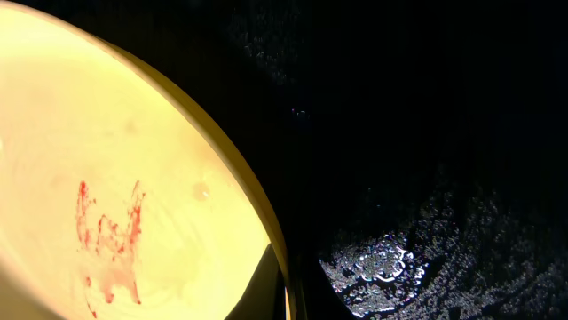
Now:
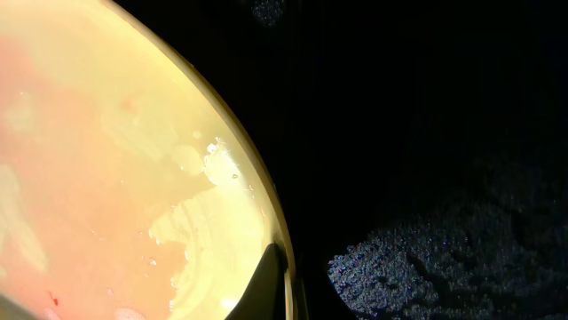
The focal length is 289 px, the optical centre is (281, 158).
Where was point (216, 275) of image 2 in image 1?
out of view
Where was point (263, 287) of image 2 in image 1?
on the gripper
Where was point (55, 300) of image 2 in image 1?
out of view
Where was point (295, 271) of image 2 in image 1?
on the gripper
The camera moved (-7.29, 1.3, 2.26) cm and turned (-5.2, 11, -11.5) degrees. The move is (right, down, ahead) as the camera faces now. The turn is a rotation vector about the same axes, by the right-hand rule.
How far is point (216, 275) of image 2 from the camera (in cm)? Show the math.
Same point in image 1: out of view, so can't triangulate
Depth by eye ≈ 10.6 cm
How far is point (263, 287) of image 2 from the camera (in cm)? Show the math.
Same point in image 1: it moves with the camera, so can't triangulate
Depth by eye ≈ 6.5 cm
